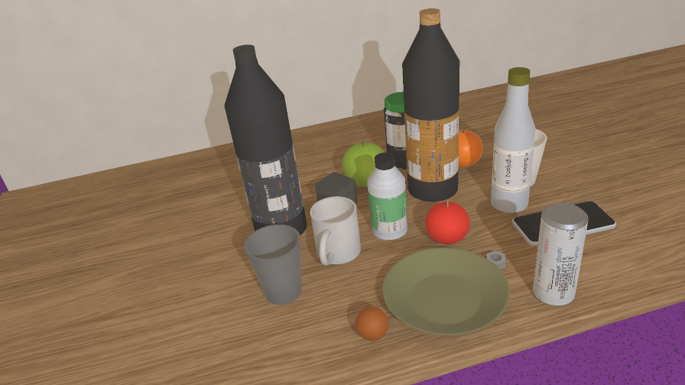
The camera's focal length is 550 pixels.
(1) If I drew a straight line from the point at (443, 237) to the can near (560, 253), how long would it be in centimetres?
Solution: Best guess: 18.9 cm.
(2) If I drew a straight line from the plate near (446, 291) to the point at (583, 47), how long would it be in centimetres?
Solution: Best guess: 93.2 cm.
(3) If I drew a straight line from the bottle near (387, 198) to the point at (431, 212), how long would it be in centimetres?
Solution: Best guess: 7.0 cm.
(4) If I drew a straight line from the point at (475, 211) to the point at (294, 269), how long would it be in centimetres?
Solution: Best guess: 33.5 cm.
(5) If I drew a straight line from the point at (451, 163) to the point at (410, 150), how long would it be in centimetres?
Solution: Best guess: 7.0 cm.
